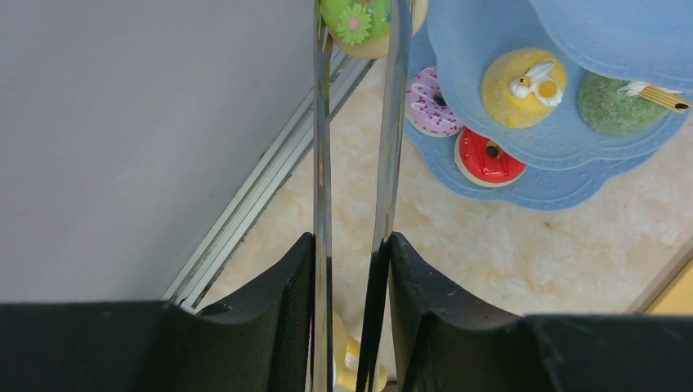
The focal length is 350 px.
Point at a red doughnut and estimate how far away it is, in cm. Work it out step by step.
Location: (489, 167)
Edge pixels: (456, 143), (511, 182)
Size in pixels = √((511 - 456)² + (182 - 143)²) = 67 px
Real size ≈ 6.1 cm
Depth = focal length · real size / size in pixels = 350 · 6.1 / 67 = 31.9 cm
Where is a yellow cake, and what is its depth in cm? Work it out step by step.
Location: (525, 77)
Edge pixels: (496, 59), (549, 113)
Size in pixels = √((549 - 496)² + (113 - 59)²) = 76 px
Real size ≈ 5.1 cm
Depth = focal length · real size / size in pixels = 350 · 5.1 / 76 = 23.5 cm
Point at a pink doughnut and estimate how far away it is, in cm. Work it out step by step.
Location: (431, 118)
Edge pixels: (414, 77), (442, 136)
Size in pixels = √((442 - 414)² + (136 - 77)²) = 65 px
Real size ≈ 6.2 cm
Depth = focal length · real size / size in pixels = 350 · 6.2 / 65 = 33.4 cm
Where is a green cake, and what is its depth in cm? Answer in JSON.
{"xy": [619, 114], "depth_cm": 22.3}
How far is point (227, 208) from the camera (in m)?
0.42
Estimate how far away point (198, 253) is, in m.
0.43
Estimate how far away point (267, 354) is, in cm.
6.3
